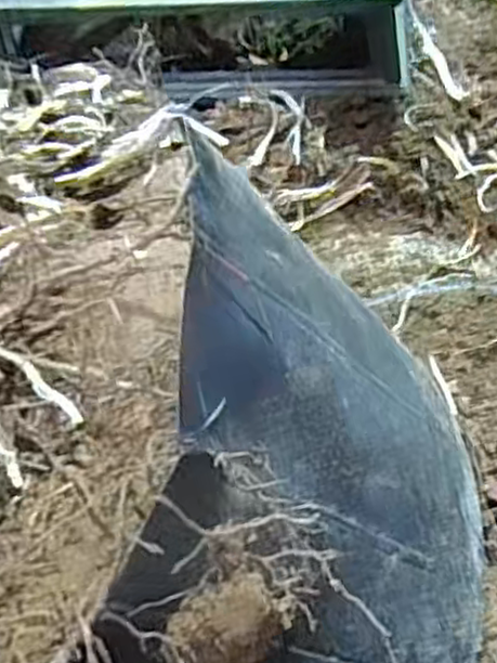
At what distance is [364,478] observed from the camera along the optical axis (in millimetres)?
150

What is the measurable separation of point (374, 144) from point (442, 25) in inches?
3.90

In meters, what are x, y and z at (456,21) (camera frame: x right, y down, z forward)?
(0.112, -0.164, 0.421)

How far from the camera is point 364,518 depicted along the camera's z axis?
5.77 inches

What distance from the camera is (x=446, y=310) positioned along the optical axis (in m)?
0.318

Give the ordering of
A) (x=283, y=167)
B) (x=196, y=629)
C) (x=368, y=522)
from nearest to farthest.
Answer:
(x=196, y=629)
(x=368, y=522)
(x=283, y=167)

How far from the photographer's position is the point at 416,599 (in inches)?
6.12

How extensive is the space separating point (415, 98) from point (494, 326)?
138mm

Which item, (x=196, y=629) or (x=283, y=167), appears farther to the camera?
(x=283, y=167)

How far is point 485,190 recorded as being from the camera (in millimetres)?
361

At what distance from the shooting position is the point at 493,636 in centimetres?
18.7

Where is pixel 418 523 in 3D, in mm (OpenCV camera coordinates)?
(37, 42, 161)

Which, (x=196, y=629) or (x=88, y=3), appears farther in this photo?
(x=88, y=3)

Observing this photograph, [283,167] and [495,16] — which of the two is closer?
[283,167]

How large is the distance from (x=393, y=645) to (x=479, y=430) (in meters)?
0.159

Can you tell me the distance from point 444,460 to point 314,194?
206 millimetres

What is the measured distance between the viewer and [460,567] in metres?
0.170

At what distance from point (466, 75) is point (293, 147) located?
104mm

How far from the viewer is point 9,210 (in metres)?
0.160

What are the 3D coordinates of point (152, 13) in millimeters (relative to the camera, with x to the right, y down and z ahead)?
(-42, -143, 377)

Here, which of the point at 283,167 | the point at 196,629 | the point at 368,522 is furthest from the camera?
the point at 283,167

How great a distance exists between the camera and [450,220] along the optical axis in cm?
36.1

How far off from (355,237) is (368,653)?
0.249 m
